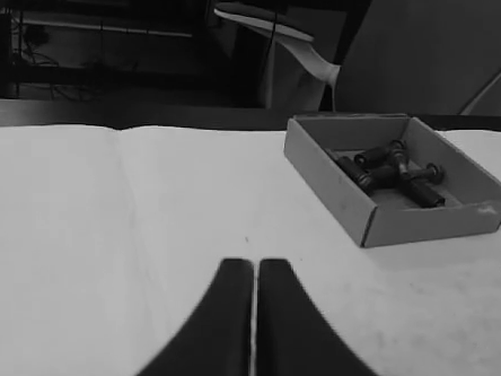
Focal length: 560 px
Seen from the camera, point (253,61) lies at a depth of 224 cm.
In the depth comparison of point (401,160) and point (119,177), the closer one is point (119,177).
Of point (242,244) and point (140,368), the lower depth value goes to point (140,368).
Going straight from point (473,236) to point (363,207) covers 12 cm.
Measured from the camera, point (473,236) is 48 cm away.
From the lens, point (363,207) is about 43 cm away.
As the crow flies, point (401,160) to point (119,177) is 28 cm.
